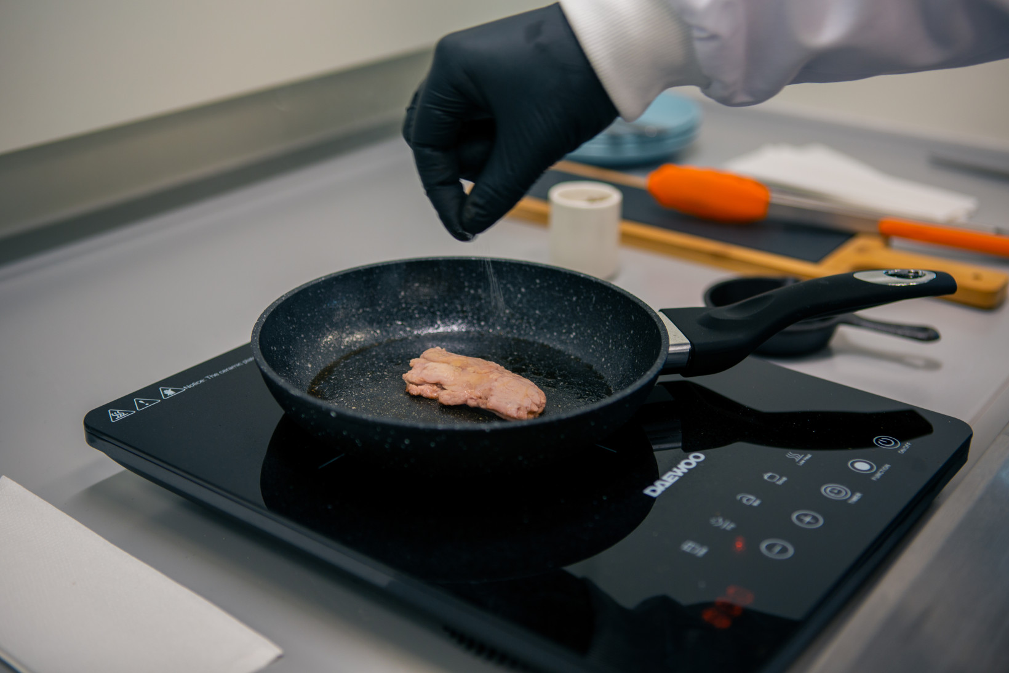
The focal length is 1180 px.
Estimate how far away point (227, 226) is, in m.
0.878
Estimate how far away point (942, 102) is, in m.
1.108
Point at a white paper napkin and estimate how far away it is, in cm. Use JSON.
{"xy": [851, 183], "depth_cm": 93.3}
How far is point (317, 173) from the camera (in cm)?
98.6
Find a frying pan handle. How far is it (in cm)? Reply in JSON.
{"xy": [791, 307], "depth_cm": 60.6}
